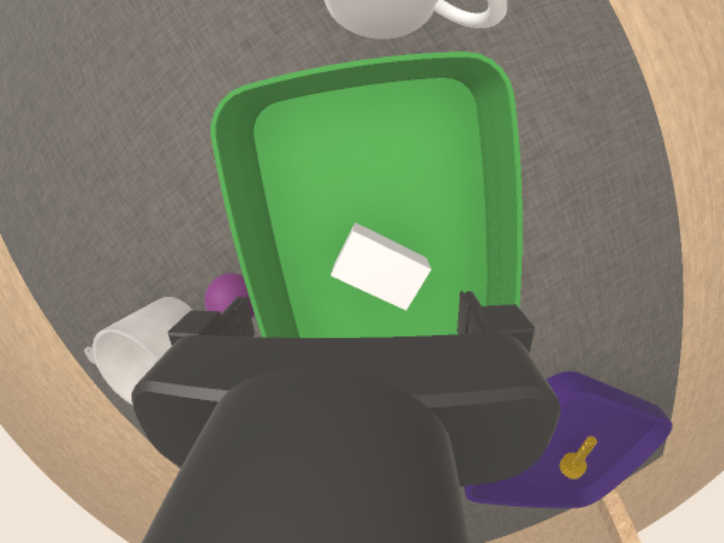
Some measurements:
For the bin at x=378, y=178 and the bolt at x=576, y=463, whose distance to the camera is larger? The bolt.
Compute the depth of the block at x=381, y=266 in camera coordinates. 22.4 cm.
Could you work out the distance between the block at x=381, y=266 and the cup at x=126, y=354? 23.8 cm.
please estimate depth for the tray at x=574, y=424 31.5 cm.
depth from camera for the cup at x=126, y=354 24.2 cm.
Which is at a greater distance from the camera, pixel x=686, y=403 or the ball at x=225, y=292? Pixel x=686, y=403.
